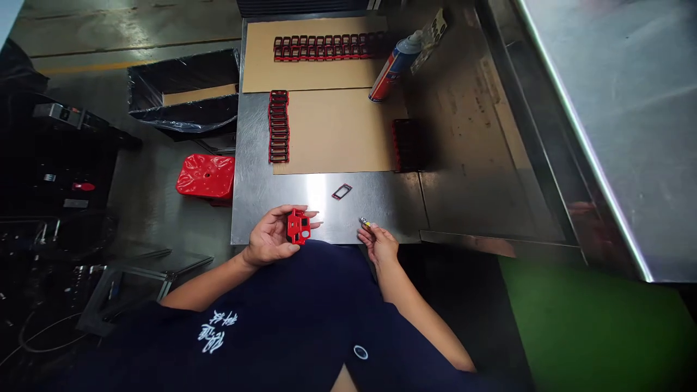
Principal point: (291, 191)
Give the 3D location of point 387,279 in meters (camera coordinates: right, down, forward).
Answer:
(0.209, 0.253, 0.374)

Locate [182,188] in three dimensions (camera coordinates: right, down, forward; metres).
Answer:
(-0.589, -0.024, 0.935)

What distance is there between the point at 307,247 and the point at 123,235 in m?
1.94

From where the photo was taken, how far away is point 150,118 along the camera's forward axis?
2.583 feet

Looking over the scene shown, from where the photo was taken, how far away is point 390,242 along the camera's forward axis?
0.42 meters

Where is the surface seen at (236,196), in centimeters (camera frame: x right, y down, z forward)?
(-17.4, 1.6, 55.0)

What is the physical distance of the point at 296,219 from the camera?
0.24 metres

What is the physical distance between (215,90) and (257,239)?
3.405 ft

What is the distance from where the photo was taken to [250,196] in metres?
0.54

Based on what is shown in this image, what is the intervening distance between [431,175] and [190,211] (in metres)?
1.65

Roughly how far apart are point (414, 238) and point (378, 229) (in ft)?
0.48

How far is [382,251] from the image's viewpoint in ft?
1.36

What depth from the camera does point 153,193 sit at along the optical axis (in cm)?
152.9

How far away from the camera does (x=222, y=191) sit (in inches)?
36.68

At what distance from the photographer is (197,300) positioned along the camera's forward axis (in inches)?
10.06

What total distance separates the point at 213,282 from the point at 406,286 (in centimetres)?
38.0

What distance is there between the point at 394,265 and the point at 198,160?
1039 millimetres

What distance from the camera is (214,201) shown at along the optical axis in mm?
1473
